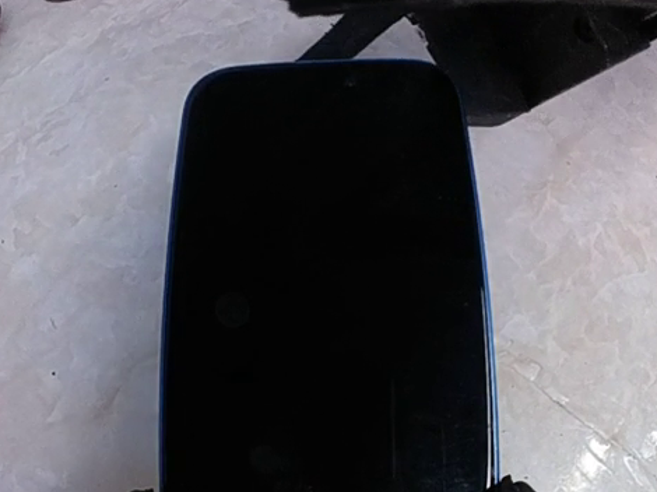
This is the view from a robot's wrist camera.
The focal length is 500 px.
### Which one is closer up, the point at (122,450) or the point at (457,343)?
It's the point at (457,343).

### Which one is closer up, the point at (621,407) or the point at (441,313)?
It's the point at (441,313).

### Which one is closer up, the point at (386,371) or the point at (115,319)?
It's the point at (386,371).

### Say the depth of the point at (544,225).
The point at (544,225) sits about 21.7 cm away.

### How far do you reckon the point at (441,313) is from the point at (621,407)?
Looks like 13.4 cm.

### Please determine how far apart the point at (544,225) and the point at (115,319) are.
Somewhere around 19.7 cm.

